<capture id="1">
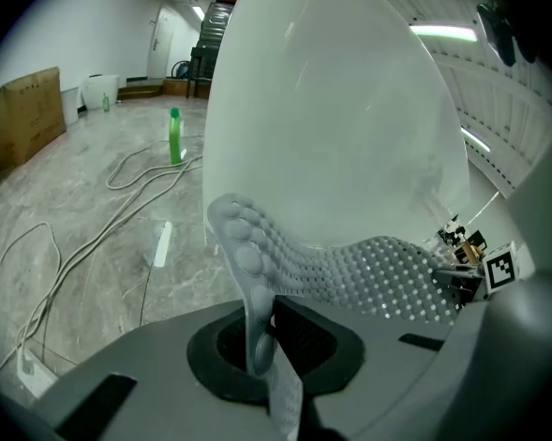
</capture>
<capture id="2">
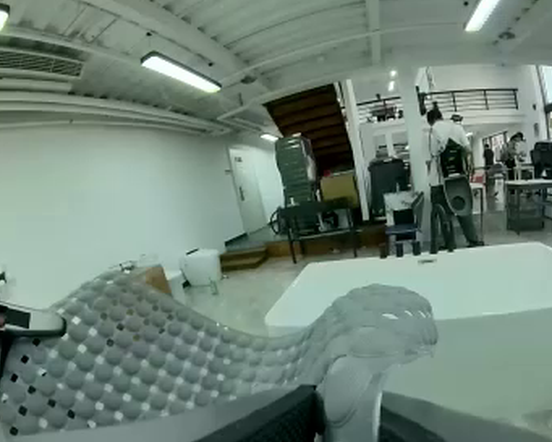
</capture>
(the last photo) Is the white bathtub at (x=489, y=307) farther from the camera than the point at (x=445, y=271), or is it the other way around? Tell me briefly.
I think the point at (x=445, y=271).
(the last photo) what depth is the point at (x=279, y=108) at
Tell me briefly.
The point at (x=279, y=108) sits about 415.8 centimeters away.
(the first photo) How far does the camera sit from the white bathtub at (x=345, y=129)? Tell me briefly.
Approximately 17.4 centimeters.
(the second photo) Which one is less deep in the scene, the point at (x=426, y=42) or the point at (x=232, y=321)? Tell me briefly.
The point at (x=232, y=321) sits closer.
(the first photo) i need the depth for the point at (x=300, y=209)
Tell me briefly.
31.0 centimeters or so.
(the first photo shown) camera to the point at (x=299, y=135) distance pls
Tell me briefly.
Somewhere near 18.1 centimeters.
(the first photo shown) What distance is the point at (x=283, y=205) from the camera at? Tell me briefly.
29.3 centimeters or so.
